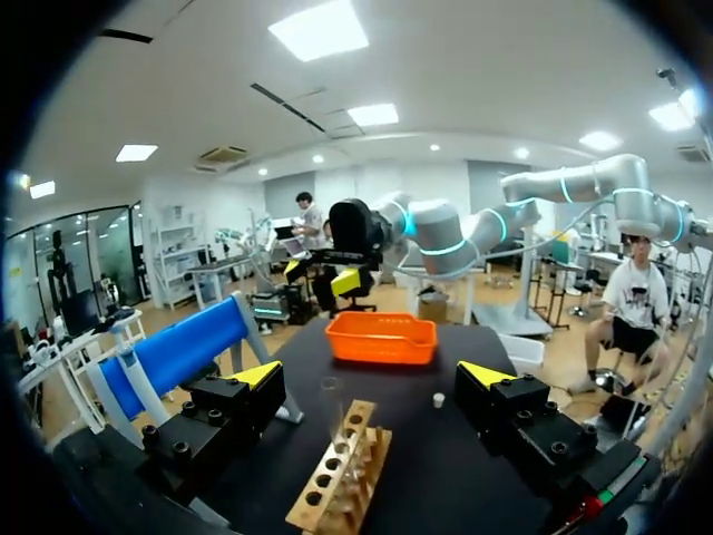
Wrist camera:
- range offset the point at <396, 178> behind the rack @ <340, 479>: 4.7 m
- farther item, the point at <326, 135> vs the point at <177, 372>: the point at <326, 135>
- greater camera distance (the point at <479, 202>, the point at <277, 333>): the point at <479, 202>
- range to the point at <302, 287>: 3.1 m
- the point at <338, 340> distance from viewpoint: 0.6 m
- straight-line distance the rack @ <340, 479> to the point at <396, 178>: 5.3 m
